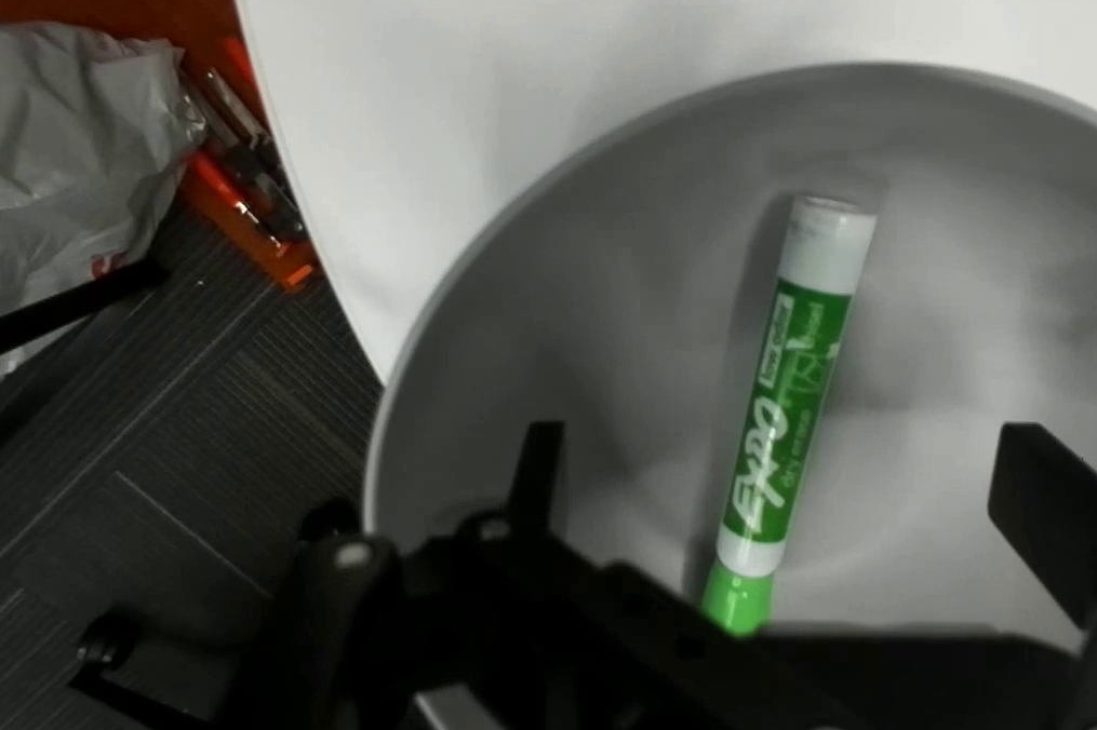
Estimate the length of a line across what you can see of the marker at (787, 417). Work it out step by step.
True size ≈ 1.6 cm
Opposite edges: (747, 407), (815, 424)
Size in pixels = √((815 − 747)² + (424 − 407)²) = 70 px
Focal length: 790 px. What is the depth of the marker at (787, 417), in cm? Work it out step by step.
Distance from the camera = focal length × true size ÷ size in pixels = 790 × 1.6 ÷ 70 = 18.1 cm
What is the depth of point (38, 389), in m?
1.011
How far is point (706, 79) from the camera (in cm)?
18.1
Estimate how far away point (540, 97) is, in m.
0.182
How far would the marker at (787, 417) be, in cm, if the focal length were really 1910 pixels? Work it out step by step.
Distance from the camera = focal length × true size ÷ size in pixels = 1910 × 1.6 ÷ 70 = 43.7 cm
